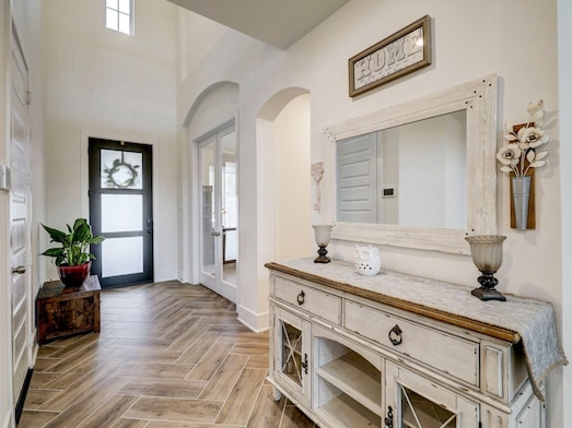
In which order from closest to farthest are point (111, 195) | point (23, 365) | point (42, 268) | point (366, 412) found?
point (366, 412)
point (23, 365)
point (42, 268)
point (111, 195)

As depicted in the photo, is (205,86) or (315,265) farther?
(205,86)

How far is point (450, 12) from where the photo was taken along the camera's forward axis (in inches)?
53.4

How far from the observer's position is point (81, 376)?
7.72 feet

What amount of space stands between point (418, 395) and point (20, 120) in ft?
10.5

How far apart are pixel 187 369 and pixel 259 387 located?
658 mm

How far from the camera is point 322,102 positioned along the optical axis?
214 centimetres

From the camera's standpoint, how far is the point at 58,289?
3.16 m

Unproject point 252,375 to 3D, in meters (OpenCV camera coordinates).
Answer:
(-0.26, 1.28, 2.31)

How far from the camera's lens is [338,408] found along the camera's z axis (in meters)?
1.56

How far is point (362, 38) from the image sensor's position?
180 cm

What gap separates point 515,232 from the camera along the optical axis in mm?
1151

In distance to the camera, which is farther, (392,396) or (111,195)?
(111,195)

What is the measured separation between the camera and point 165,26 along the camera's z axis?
16.7 feet

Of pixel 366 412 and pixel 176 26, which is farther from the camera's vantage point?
pixel 176 26

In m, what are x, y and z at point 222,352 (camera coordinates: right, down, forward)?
(-0.57, 1.26, 2.67)

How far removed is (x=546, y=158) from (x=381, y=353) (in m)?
1.02

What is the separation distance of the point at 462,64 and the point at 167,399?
267cm

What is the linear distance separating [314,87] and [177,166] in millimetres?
3692

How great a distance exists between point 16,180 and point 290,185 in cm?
228

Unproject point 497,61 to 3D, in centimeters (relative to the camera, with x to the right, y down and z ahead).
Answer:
(91, -66, 119)

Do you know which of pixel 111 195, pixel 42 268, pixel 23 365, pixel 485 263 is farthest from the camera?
pixel 111 195

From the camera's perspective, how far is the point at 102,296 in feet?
14.2
